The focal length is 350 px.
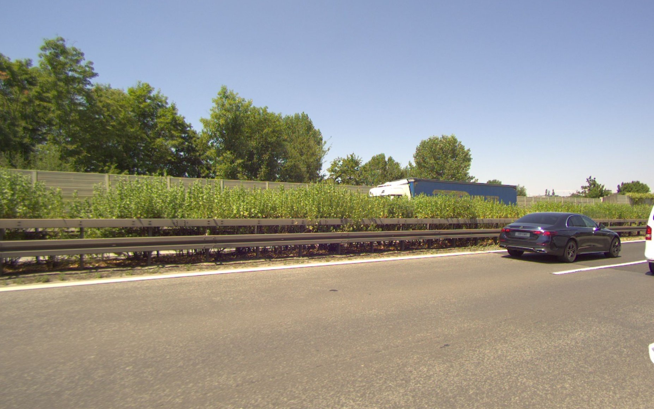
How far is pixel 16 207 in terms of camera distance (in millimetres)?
7098

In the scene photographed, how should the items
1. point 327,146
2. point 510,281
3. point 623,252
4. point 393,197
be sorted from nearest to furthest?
point 510,281 < point 623,252 < point 393,197 < point 327,146

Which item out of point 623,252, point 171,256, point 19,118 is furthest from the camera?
point 19,118

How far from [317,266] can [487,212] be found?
9.53 metres

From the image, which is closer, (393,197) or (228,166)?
(393,197)

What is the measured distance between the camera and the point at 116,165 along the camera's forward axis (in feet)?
105

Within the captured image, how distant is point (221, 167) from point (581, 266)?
97.1 feet

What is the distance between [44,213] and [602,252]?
54.1 feet

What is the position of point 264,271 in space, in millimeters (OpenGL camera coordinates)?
(-1421, -1457, -7855)

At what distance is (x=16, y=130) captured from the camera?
95.6 feet

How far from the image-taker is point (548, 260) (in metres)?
10.0

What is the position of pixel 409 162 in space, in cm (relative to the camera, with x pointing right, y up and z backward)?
(1388, 675, -5843)

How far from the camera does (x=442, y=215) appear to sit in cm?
1323

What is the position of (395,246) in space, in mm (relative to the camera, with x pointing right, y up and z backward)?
(2443, -1443, -12291)

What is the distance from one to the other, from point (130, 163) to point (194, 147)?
6741mm

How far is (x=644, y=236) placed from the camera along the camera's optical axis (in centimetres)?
720

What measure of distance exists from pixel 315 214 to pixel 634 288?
7703 millimetres

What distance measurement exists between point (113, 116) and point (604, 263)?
1379 inches

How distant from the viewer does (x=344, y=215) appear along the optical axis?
11.2 metres

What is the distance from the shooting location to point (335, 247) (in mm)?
10940

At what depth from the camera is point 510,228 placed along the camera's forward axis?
30.2 feet

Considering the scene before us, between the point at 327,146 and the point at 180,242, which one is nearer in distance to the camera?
the point at 180,242

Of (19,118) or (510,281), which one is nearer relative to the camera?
(510,281)
